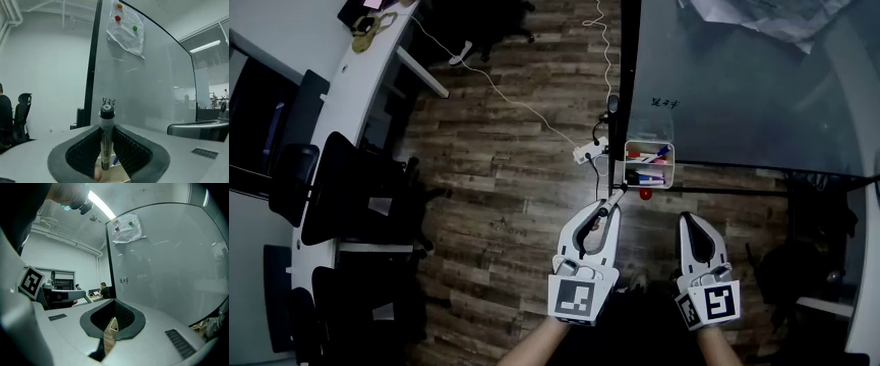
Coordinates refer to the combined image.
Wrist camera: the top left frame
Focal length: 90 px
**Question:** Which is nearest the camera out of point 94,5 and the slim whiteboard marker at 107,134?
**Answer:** Going with the slim whiteboard marker at 107,134.

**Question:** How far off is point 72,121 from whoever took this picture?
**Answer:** Around 186.6 centimetres.

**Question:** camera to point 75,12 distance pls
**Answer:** 176.8 centimetres from the camera.

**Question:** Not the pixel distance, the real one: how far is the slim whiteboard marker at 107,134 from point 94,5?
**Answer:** That's roughly 287.2 centimetres.

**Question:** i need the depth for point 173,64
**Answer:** Estimated at 56.8 centimetres.

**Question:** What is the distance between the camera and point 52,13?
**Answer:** About 161.9 centimetres from the camera.

